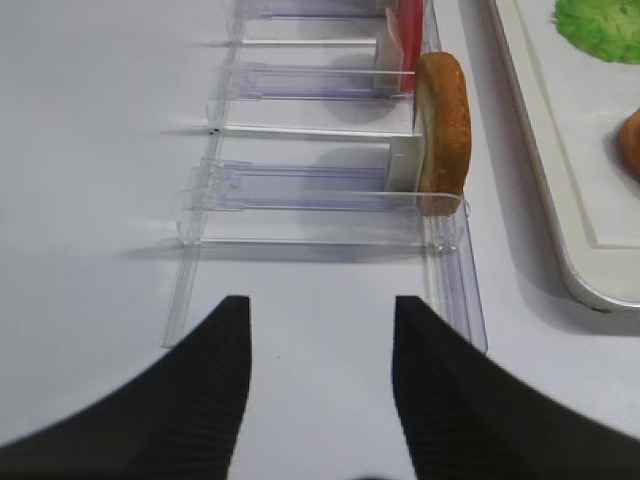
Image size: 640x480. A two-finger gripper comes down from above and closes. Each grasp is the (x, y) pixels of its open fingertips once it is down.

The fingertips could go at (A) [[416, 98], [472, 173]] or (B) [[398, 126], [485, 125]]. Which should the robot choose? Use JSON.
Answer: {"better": "B", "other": "finger_hits_object"}

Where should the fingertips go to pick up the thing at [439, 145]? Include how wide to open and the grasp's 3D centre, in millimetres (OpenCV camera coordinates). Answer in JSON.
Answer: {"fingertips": [[405, 124], [473, 120]], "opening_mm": 40, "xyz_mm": [69, -55, 288]}

